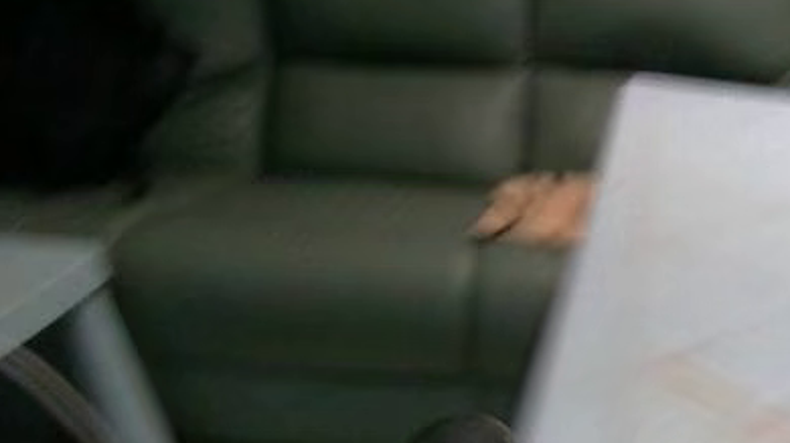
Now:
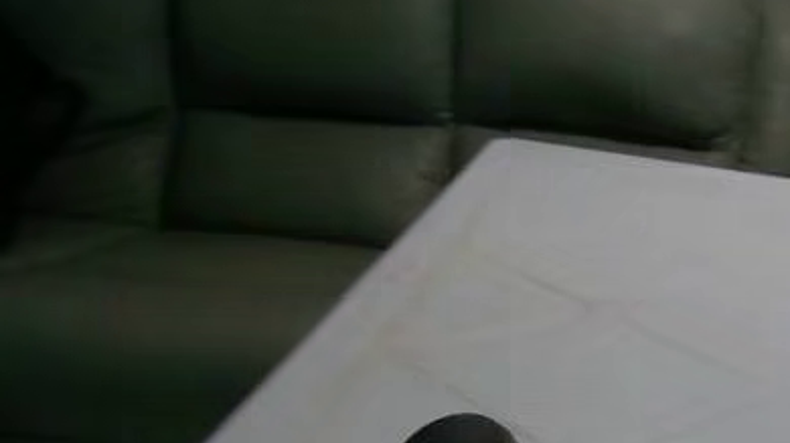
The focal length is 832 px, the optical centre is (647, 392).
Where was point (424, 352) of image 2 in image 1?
[681, 239]
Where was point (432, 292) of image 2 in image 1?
[657, 198]
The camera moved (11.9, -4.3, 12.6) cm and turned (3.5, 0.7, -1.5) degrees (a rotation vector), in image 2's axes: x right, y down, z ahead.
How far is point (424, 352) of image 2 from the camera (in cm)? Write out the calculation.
Match in image 1: (681, 239)
Lens distortion: small
Without the rotation = (681, 239) rotated by (-3.5, -0.7, 1.5) degrees = (674, 292)
Disparity in x = 674 - 424 = 250 px
Pixels from centre = 674 - 647 = 27 px
Depth = (focal length * move right - pixels from centre * move ahead) / disparity = (832 * 11.9 - 27 * 12.6) / 250 = (9900.8 - 340.2) / 250 = 9560.6 / 250 = 38.2 cm
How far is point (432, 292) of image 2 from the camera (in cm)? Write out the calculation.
Match in image 1: (657, 198)
Lens distortion: small
Without the rotation = (657, 198) rotated by (-3.5, -0.7, 1.5) degrees = (651, 251)
Disparity in x = 651 - 432 = 219 px
Pixels from centre = 651 - 647 = 4 px
Depth = (focal length * move right - pixels from centre * move ahead) / disparity = (832 * 11.9 - 4 * 12.6) / 219 = (9900.8 - 50.4) / 219 = 9850.4 / 219 = 45.0 cm
